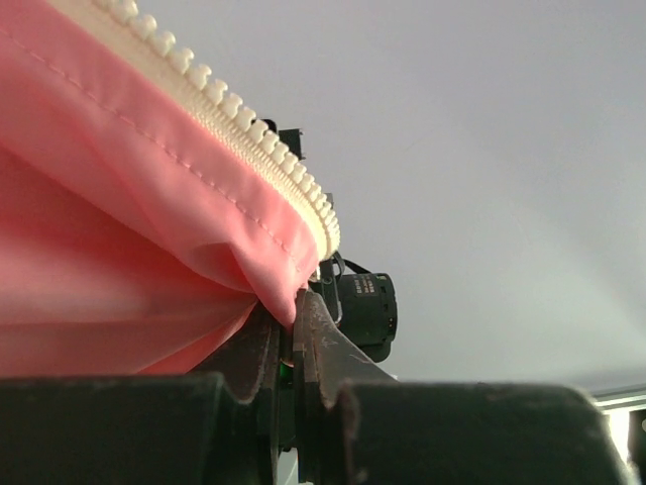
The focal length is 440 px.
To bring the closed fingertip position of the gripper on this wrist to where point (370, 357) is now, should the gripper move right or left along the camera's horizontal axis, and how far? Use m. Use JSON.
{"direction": "right", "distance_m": 0.049}

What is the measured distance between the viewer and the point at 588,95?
0.673 m

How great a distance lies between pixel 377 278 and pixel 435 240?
1.275 feet

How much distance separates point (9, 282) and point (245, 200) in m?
0.068

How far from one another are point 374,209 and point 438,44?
0.823 feet

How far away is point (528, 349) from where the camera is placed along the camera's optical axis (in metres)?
0.790

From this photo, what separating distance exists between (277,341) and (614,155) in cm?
78.4

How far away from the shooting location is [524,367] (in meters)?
0.800

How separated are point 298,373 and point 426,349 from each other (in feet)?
2.363

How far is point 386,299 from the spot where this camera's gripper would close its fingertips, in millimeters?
195

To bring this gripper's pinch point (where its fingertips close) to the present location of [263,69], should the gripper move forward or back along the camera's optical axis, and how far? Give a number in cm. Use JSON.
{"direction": "forward", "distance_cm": 45.6}

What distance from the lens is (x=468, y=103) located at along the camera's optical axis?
654 mm

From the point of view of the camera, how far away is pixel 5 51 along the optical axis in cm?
8.4

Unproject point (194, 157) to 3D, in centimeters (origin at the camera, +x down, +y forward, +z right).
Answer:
(-1.9, 9.5, -2.9)

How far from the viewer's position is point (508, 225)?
715 millimetres

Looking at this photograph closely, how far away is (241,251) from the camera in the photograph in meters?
0.100

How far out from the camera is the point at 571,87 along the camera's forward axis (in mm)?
666

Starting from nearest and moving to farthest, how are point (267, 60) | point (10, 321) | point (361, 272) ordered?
point (10, 321) → point (361, 272) → point (267, 60)

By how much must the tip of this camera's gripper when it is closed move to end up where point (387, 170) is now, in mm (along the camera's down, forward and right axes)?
(-130, 517, 106)

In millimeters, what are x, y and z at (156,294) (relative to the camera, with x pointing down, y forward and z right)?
(15, 122, -48)

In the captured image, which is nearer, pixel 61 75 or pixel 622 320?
pixel 61 75

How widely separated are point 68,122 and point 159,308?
0.056 metres

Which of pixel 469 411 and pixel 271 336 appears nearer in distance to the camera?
pixel 469 411

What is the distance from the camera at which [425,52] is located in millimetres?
629

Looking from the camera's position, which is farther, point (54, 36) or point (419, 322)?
point (419, 322)

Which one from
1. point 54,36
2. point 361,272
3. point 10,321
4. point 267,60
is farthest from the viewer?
point 267,60

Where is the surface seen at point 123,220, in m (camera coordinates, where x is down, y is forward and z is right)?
(-0.005, 0.105, -0.049)
